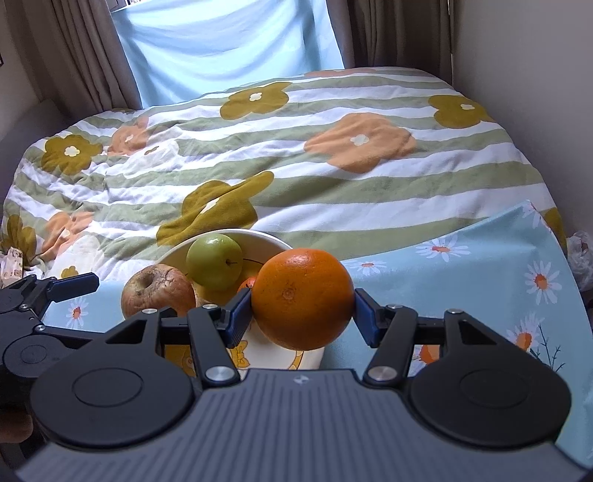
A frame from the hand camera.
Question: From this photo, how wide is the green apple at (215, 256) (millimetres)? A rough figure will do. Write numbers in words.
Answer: fifty-four millimetres

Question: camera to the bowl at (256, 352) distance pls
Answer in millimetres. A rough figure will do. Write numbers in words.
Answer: two hundred twenty-three millimetres

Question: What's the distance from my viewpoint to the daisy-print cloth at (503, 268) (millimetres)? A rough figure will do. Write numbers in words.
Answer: two hundred thirty-two millimetres

